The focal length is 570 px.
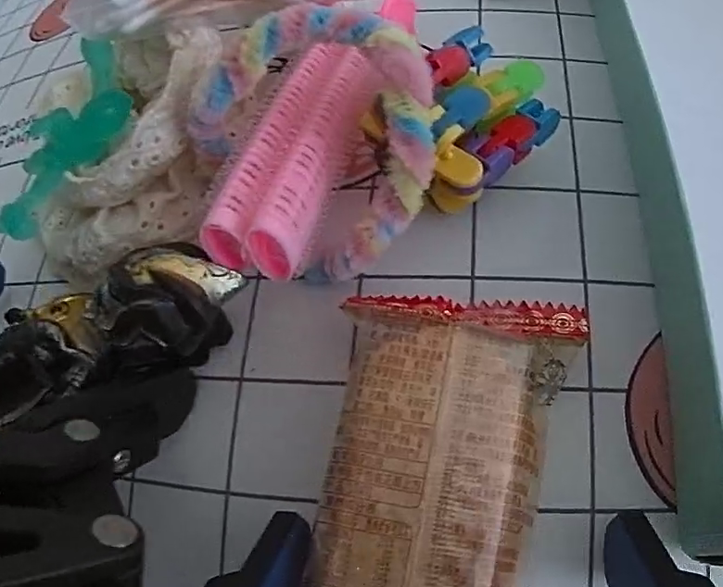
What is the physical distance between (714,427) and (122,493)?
0.145m

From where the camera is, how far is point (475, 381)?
0.110m

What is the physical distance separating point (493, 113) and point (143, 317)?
4.02 inches

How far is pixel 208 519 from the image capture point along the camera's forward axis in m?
0.132

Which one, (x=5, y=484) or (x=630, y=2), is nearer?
(x=5, y=484)

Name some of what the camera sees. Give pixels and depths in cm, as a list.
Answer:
- biscuit pack [433,497]: 10.2 cm
- teal tray [665,238]: 12.7 cm

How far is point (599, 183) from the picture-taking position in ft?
0.497

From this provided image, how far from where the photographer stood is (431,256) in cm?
15.0

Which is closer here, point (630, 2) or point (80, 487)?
point (80, 487)

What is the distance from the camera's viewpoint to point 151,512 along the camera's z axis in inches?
5.34

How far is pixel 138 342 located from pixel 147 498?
42 millimetres

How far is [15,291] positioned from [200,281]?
0.305ft

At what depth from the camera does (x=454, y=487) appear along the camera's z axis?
102mm

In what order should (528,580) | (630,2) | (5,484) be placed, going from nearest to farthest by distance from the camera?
(5,484)
(528,580)
(630,2)

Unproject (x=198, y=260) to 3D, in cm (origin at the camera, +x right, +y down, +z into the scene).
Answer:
(-4.1, -0.9, 13.9)

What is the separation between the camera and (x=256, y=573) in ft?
0.283

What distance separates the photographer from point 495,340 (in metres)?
0.113

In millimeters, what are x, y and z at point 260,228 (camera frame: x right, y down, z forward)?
(-20, -13, 112)
